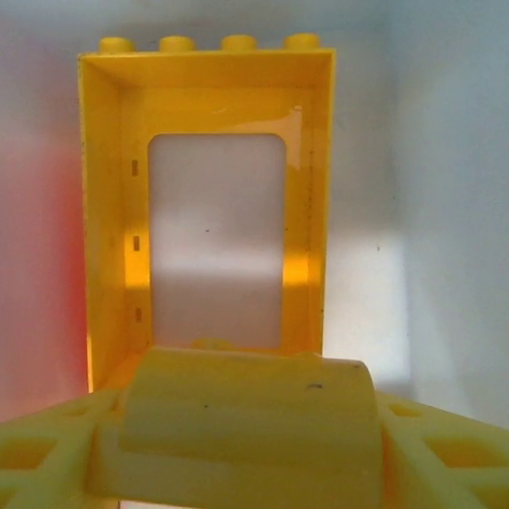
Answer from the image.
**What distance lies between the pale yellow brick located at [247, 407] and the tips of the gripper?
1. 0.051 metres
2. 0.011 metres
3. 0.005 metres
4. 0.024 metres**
4

